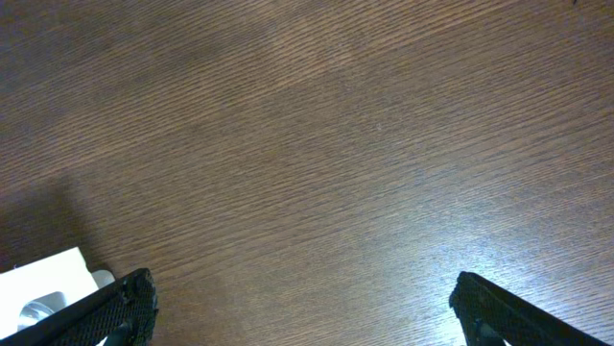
- farther from camera: the point at (588, 35) or the point at (140, 320)?
A: the point at (588, 35)
B: the point at (140, 320)
- A
- Give an estimate of the distance between the point at (385, 50) and the point at (352, 77).
A: 2.7 cm
B: 4.0 cm
C: 6.0 cm
- A
- Camera-to-point at (302, 310) range?
A: 22.6 cm
B: 32.0 cm
- A
- What distance separates the point at (385, 50) from the camera?
A: 9.1 cm
B: 20.0 cm
- B
- From where this photo was taken, how far away is the point at (413, 273)?
A: 2.7 cm
B: 22.0 cm
C: 10.9 cm
D: 5.4 cm
- B
- Checking: how far is the point at (352, 77) from my camera right now?
A: 12.6 cm
B: 20.3 cm
- B
- Quick check: how far is the point at (413, 273) from the point at (588, 35)?
A: 10.0 cm
B: 19.1 cm
- B
